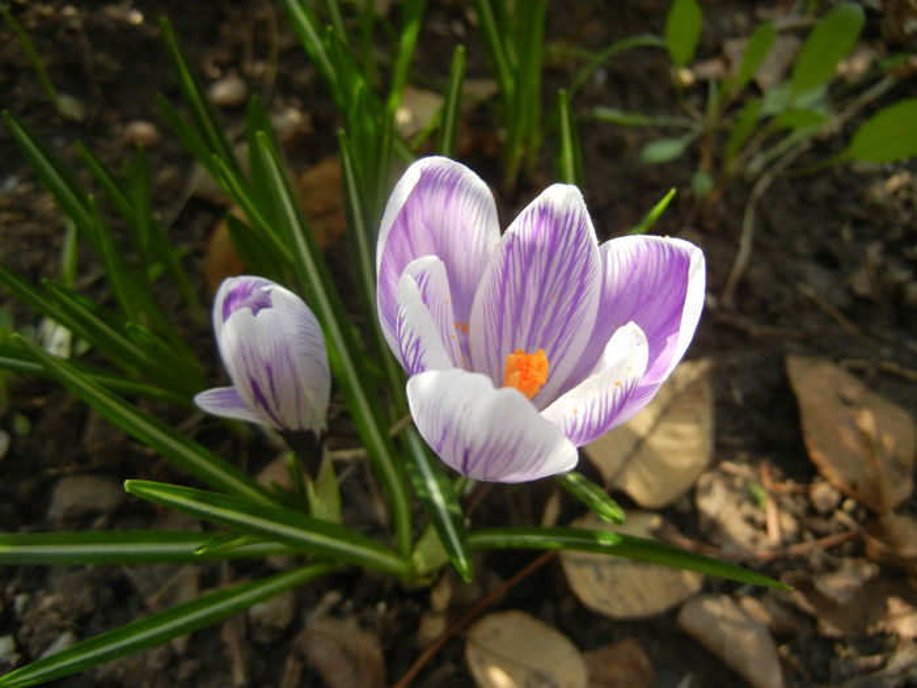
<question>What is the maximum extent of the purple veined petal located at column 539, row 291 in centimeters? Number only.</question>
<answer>3.7</answer>
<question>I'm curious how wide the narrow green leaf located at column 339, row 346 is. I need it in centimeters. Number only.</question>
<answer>0.5</answer>
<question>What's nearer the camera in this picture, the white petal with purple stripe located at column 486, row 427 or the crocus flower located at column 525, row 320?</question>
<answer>white petal with purple stripe</answer>
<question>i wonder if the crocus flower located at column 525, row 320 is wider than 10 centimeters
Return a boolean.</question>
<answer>false</answer>
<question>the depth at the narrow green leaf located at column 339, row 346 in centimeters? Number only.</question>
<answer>22.1</answer>
